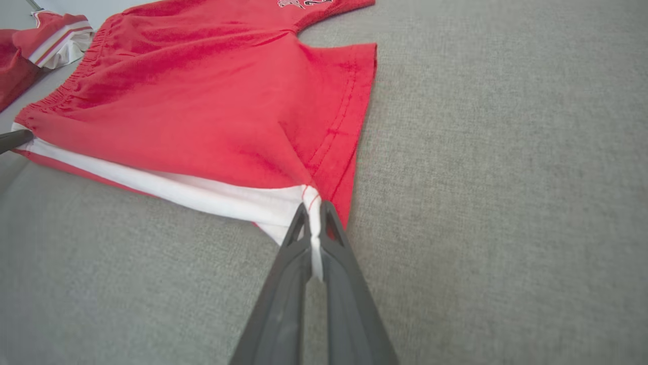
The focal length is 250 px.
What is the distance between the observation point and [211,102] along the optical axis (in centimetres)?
17.8

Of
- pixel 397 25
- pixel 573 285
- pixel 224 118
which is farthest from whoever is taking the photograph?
pixel 397 25

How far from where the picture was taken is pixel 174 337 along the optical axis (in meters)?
0.117

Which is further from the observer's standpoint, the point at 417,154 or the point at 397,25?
the point at 397,25

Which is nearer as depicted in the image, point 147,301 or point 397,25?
point 147,301

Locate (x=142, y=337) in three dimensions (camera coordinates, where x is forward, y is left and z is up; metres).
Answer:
(0.121, 0.091, -0.078)

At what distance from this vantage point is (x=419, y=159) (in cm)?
12.8

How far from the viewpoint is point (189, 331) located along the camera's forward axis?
11.6 centimetres

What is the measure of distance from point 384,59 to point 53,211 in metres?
0.269

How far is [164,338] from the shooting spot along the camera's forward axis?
0.386 ft

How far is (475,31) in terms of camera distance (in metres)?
0.179

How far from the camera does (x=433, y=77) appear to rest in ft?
0.515

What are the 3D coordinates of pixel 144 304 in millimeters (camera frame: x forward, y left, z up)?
(128, 94, -65)

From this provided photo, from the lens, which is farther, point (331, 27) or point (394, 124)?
point (331, 27)

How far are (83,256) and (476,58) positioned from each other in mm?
284

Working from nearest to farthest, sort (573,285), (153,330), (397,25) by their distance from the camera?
(573,285) < (153,330) < (397,25)

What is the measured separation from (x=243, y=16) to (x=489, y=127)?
0.236 metres

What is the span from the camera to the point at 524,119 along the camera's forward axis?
0.128 m

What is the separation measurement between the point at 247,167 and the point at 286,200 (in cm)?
3.3

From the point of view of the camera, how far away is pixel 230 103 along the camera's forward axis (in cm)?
17.1

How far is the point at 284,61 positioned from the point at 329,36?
6.1cm

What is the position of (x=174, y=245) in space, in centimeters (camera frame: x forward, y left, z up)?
(13.7, 8.2, -3.6)

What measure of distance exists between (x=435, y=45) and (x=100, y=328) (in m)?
0.273
